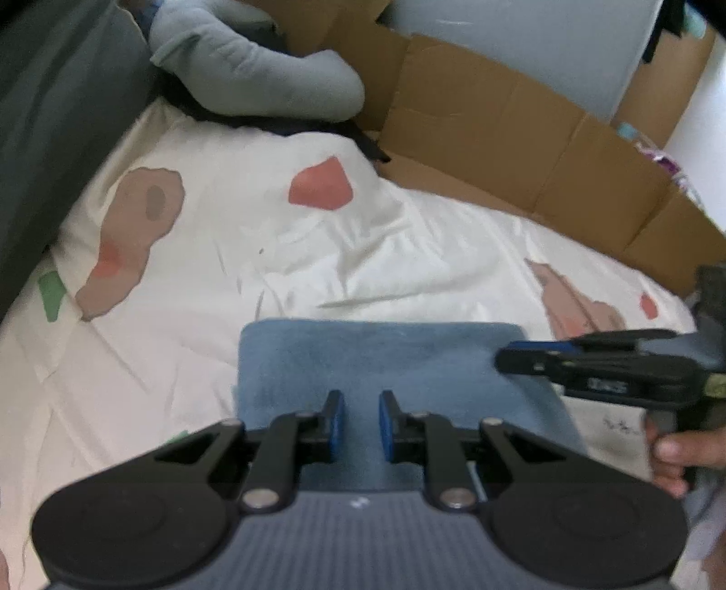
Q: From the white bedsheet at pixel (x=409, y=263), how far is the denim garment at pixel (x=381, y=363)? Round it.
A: 0.16 m
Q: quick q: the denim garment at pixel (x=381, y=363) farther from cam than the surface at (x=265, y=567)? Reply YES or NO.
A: YES
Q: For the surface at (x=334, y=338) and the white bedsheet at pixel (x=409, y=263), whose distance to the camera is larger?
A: The white bedsheet at pixel (x=409, y=263)
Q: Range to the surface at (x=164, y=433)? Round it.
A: 0.18 m
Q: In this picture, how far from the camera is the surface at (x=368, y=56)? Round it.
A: 0.41 m
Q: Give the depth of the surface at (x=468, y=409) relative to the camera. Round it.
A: 0.21 m
